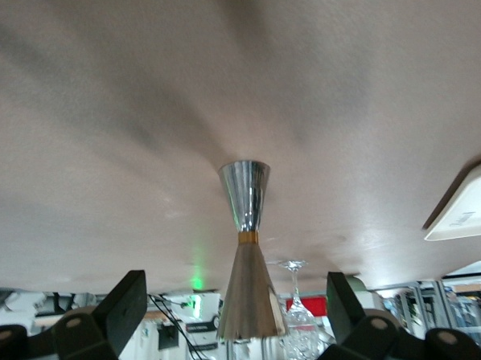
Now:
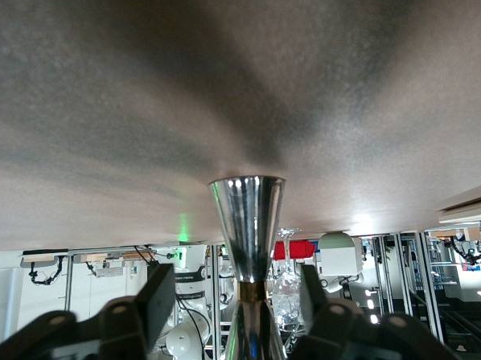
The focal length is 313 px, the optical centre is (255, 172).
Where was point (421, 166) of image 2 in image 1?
[358, 151]
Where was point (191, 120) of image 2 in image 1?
[209, 102]
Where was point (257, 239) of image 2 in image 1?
[251, 202]
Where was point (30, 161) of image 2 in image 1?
[120, 137]
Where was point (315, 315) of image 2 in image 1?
on the gripper
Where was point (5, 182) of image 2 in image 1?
[95, 161]
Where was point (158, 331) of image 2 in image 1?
on the gripper
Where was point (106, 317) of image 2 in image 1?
on the gripper
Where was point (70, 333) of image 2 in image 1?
on the gripper
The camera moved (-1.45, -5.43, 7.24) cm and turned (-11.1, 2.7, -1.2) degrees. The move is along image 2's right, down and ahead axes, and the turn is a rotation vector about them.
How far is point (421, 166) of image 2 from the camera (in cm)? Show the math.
In image 1: (358, 151)
Lens distortion: small
Corrected for the turn = (358, 151) rotated by (11.1, -2.7, 1.2) degrees = (346, 91)
Parallax in x = 346 - 421 = -75 px
Pixels from centre = 346 - 255 = 91 px
Depth = (focal length × move right - pixels from centre × move ahead) / parallax = (313 × (-1.45) - 91 × 7.24) / (-75) = (-453.85 - 658.84) / (-75) = -1112.69 / (-75) = 14.8 cm
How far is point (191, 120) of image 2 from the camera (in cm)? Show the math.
In image 1: (209, 102)
Lens distortion: small
Corrected for the turn = (209, 102) rotated by (11.1, -2.7, 1.2) degrees = (192, 32)
Parallax in y = 32 - 120 = -88 px
Pixels from centre = 32 - 172 = -140 px
Depth = (focal length × move down - pixels from centre × move ahead) / parallax = (313 × (-5.43) - (-140) × 7.24) / (-88) = (-1699.59 - (-1013.6)) / (-88) = -685.99 / (-88) = 7.8 cm
